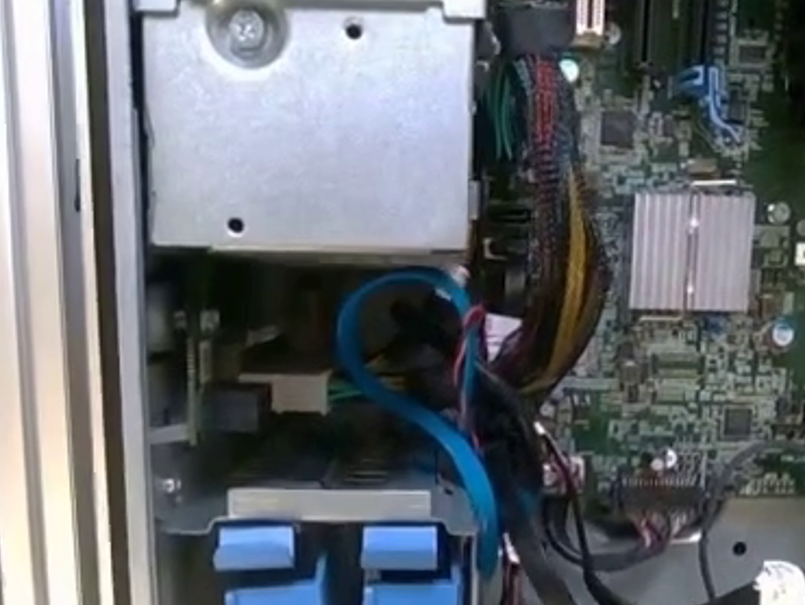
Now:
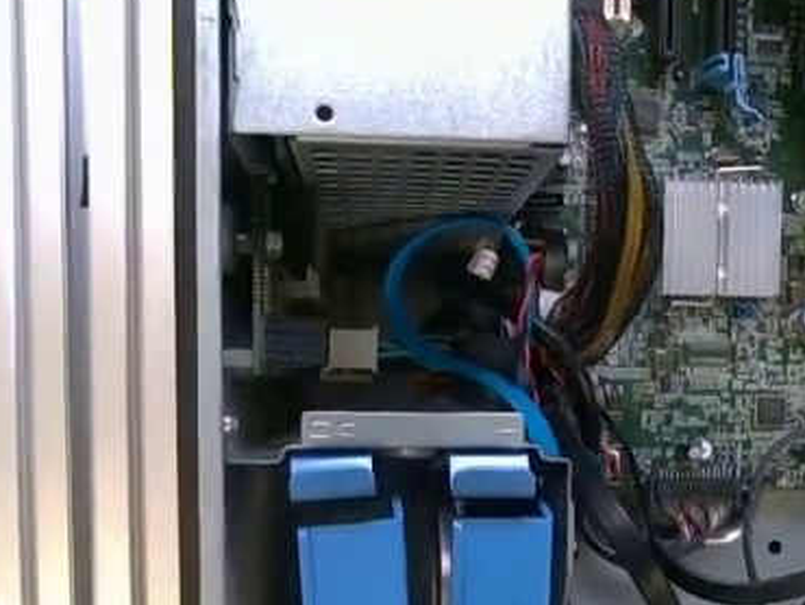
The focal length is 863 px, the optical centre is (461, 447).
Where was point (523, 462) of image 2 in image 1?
[431, 534]
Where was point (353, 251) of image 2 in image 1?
[321, 274]
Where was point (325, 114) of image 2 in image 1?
[236, 226]
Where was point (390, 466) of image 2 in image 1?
[315, 531]
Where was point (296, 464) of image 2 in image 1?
[225, 534]
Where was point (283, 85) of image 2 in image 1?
[197, 199]
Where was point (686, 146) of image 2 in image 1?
[661, 157]
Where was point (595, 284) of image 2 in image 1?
[540, 325]
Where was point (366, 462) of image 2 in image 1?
[288, 533]
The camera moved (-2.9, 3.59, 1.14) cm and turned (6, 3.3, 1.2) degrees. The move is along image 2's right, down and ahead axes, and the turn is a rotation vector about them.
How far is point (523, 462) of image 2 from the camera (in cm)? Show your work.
Same point in image 1: (431, 534)
Lens distortion: small
Without the rotation = (431, 534) rotated by (-6, -3.3, -1.2) degrees = (383, 628)
Shift in y = 628 - 462 = 166 px
Pixels from centre = 628 - 447 = 181 px
Depth = (focal length * move down - pixels from centre * move ahead) / shift = (863 * 3.59 - 181 * 1.14) / 166 = (3098.17 - 206.34) / 166 = 2891.83 / 166 = 17.4 cm
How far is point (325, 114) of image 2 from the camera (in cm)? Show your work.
Same point in image 1: (236, 226)
Lens distortion: small
Without the rotation = (236, 226) rotated by (-6, -3.3, -1.2) degrees = (184, 322)
Shift in y = 322 - 114 = 208 px
Pixels from centre = 322 - 447 = -125 px
Depth = (focal length * move down - pixels from centre * move ahead) / shift = (863 * 3.59 - (-125) * 1.14) / 208 = (3098.17 - (-142.5)) / 208 = 3240.67 / 208 = 15.6 cm
